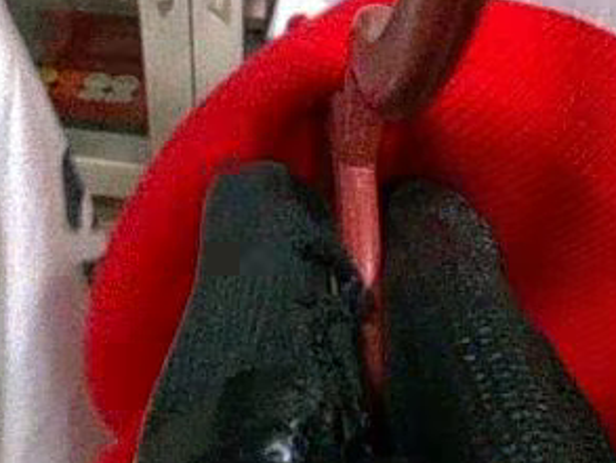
### Who's farther from the camera here, the spot at (110, 333) or the spot at (478, 76)?
spot at (110, 333)

### Distance of the spot at (110, 333) relative to the spot at (478, 76) (inches)?
2.3

### Could you tell me how far apart the spot at (598, 148) and the spot at (261, 190) really are (inches)?
1.5

### What's the camera's distance to the spot at (408, 102) (inches)?
2.5

### Camera distance of the spot at (608, 373) (inches)?
4.2

### How far is the spot at (356, 247) from where the picture was taken (inches)?
3.2

### How far apart are the spot at (408, 102) and the spot at (356, 247) in real space, point to point (inches)?
0.8

### Depth to the spot at (261, 190), please. Report lengths in inches.
3.3

